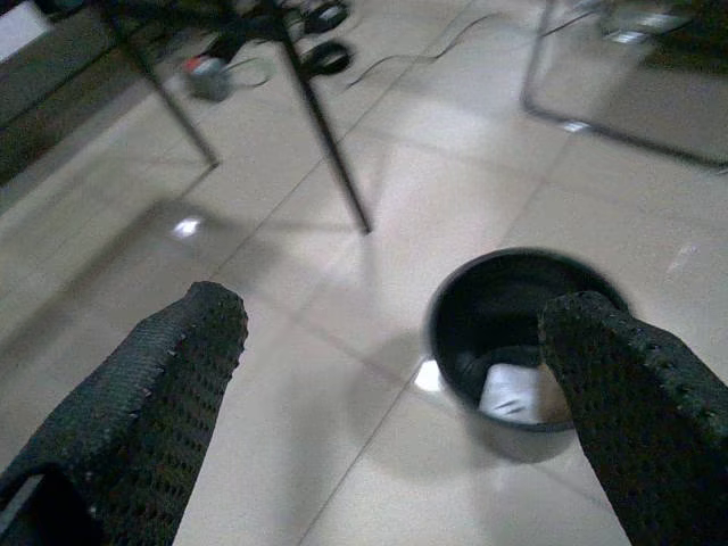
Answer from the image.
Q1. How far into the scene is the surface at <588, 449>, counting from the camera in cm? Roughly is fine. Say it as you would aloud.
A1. nine centimetres

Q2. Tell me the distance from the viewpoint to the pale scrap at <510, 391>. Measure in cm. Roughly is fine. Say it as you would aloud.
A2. seventy-five centimetres

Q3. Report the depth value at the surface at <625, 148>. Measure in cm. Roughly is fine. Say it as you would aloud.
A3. ninety-six centimetres

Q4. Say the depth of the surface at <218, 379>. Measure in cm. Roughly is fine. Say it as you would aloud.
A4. nine centimetres

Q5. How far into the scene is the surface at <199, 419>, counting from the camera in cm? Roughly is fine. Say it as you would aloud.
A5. eight centimetres

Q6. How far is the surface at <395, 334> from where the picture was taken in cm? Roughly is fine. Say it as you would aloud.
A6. eighty-eight centimetres

